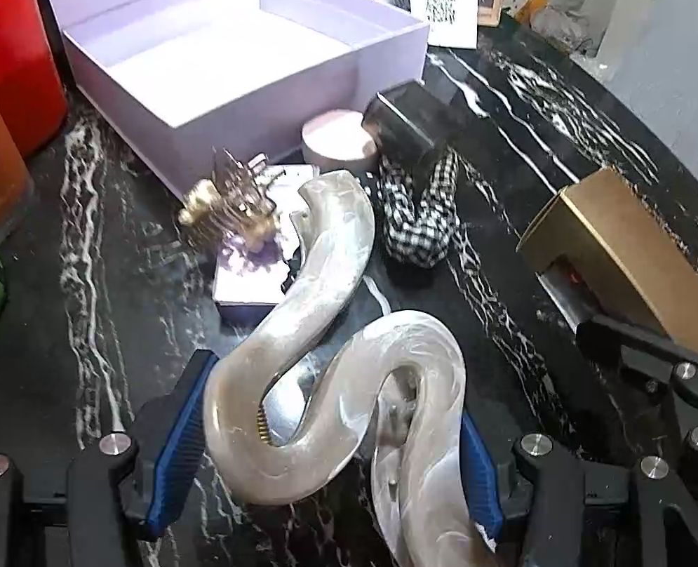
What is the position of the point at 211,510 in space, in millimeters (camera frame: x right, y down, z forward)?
(-53, 92, 149)

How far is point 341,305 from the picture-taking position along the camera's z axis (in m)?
0.103

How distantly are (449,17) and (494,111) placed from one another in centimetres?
12.8

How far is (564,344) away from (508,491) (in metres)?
0.158

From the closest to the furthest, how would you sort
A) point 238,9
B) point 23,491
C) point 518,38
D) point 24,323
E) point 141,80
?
1. point 23,491
2. point 24,323
3. point 141,80
4. point 238,9
5. point 518,38

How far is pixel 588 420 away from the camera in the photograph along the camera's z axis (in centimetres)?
18.3

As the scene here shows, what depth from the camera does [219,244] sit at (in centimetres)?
20.1

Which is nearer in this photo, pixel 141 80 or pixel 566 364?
pixel 566 364

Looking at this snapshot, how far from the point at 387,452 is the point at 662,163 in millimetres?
387

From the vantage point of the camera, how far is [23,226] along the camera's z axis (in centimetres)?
21.4

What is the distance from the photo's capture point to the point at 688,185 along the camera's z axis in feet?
0.995

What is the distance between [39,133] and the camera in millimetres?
246

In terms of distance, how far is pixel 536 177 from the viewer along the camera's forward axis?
0.906 ft

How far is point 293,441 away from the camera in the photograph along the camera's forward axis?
0.087m

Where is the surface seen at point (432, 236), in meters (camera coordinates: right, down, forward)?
(0.039, -0.022, 0.199)

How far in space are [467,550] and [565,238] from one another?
0.358ft

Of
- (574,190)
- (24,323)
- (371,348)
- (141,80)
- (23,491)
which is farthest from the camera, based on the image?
(141,80)

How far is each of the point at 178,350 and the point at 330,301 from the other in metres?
0.116

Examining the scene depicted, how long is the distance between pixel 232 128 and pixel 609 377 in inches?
9.58

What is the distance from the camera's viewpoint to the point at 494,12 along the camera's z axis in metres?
0.404

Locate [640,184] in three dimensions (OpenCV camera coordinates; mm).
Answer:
(243, -75, 291)

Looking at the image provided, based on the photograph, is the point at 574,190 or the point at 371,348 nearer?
the point at 371,348

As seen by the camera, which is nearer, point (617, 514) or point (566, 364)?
point (617, 514)
